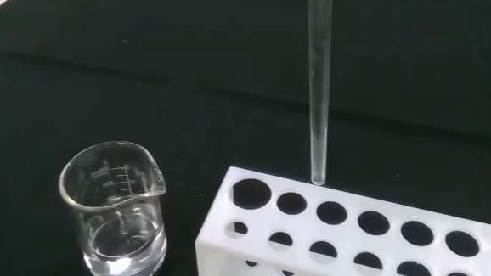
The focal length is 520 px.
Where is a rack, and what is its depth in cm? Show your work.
Position in the image: (361, 234)
Edge pixels: (204, 221), (476, 221)
Size in the image = 476 - 204 = 272 px
Physical size ~ 19.3 cm
Distance = focal length * physical size / size in the image = 520 * 19.3 / 272 = 36.9 cm
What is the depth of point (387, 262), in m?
0.342
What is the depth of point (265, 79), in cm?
63.3
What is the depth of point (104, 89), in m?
0.617
